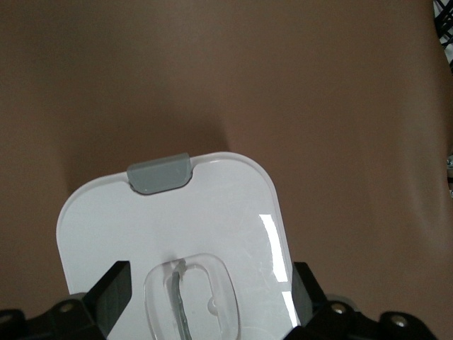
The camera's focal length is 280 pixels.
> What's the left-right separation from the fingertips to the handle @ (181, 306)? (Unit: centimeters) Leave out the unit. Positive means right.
-4.0
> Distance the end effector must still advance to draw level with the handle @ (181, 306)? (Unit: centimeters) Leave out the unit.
12.0
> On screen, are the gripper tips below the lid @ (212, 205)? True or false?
True.
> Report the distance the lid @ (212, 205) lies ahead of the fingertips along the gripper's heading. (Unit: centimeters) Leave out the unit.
13.0
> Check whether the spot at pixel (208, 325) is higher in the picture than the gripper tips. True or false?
False.
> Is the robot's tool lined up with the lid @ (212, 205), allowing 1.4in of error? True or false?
True.
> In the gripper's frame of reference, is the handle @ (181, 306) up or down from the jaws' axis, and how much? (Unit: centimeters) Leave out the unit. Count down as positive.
9.1
